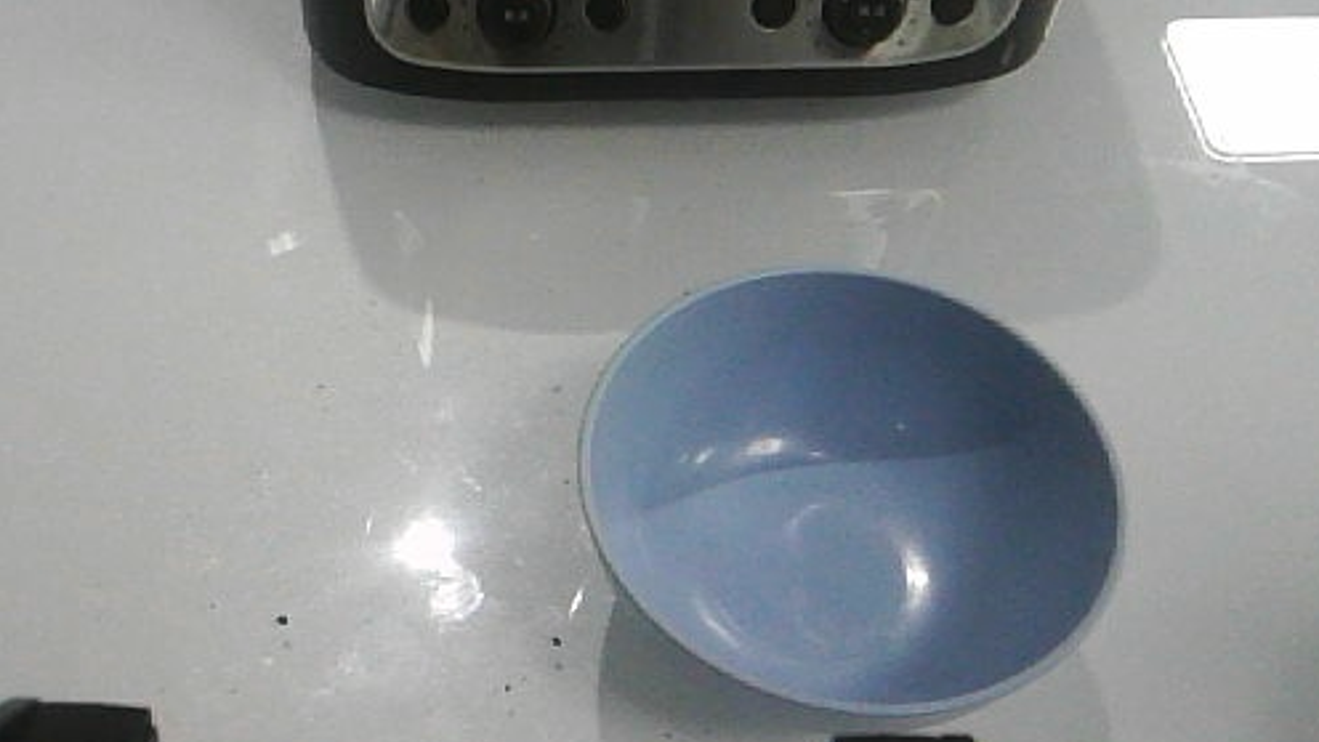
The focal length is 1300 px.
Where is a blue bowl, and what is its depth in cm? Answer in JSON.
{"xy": [852, 490], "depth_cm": 38.3}
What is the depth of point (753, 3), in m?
0.434
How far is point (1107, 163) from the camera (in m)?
0.460
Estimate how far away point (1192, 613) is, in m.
0.368
